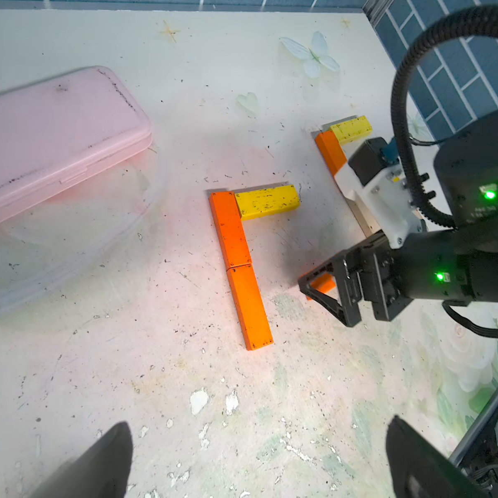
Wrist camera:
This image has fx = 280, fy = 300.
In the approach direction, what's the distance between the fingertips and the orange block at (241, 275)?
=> About 218mm
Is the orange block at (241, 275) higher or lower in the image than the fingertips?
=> Higher
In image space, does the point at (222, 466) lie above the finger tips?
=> No
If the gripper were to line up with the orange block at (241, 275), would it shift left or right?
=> Left
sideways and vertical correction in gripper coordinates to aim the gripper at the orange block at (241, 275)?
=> Left: 20mm; down: 65mm
